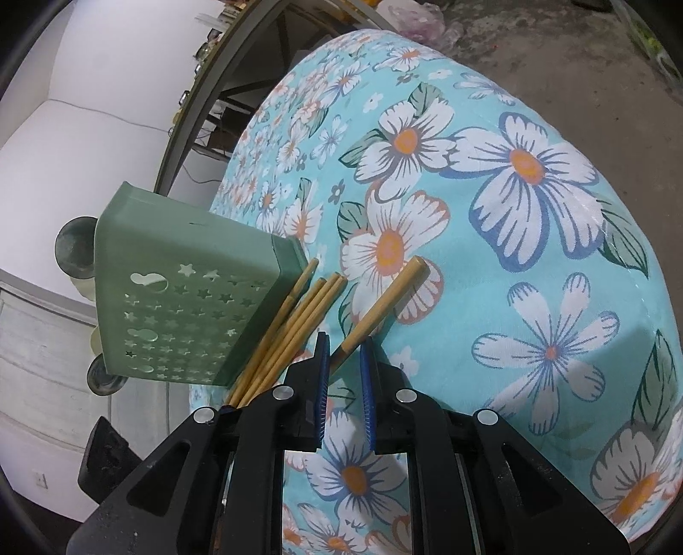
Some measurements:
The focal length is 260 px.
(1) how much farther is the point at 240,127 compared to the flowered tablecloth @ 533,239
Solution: approx. 1376 mm
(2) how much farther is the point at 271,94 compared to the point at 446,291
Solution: approx. 300 mm
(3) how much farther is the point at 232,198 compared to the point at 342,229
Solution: approx. 278 mm
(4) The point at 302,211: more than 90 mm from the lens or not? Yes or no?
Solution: yes
